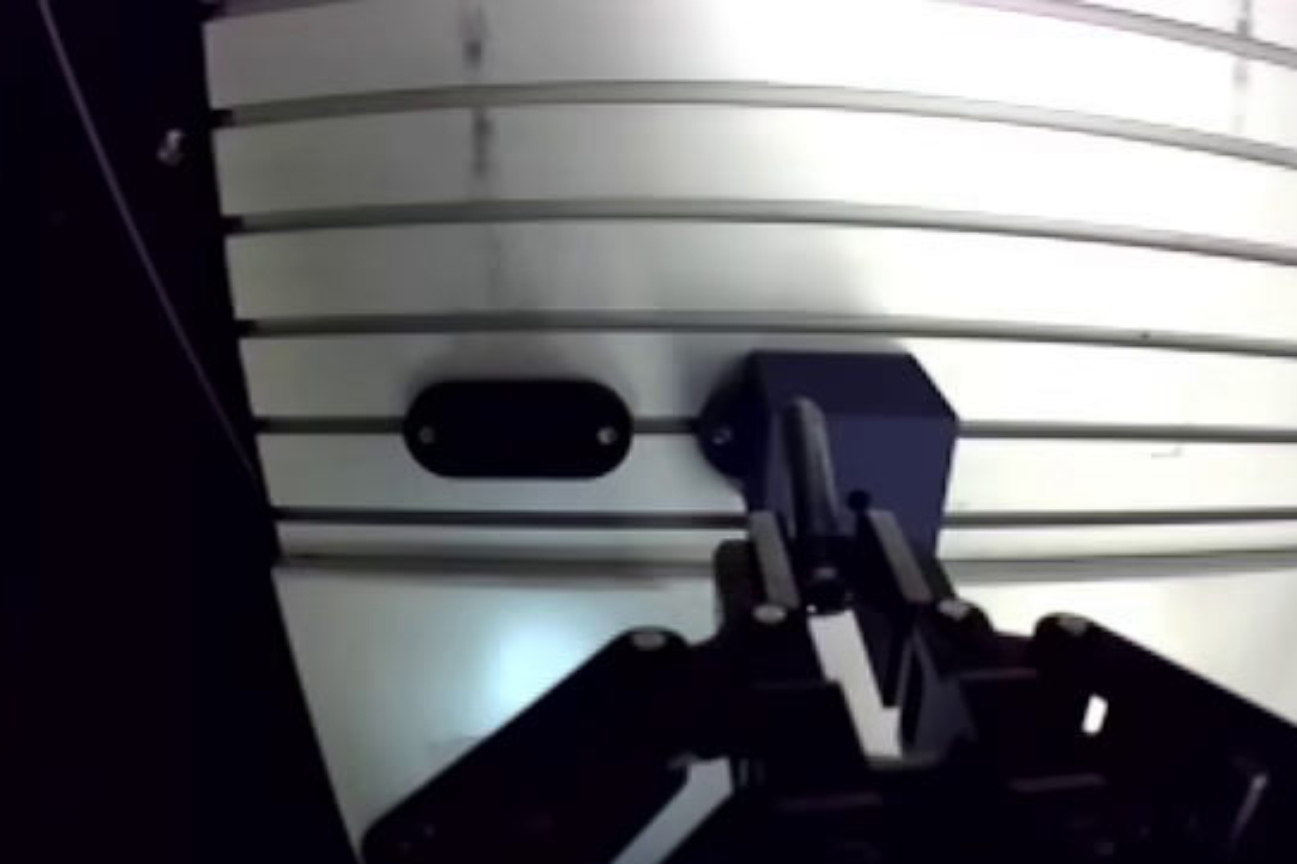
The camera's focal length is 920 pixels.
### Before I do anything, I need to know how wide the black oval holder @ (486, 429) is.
4.2 centimeters, roughly.

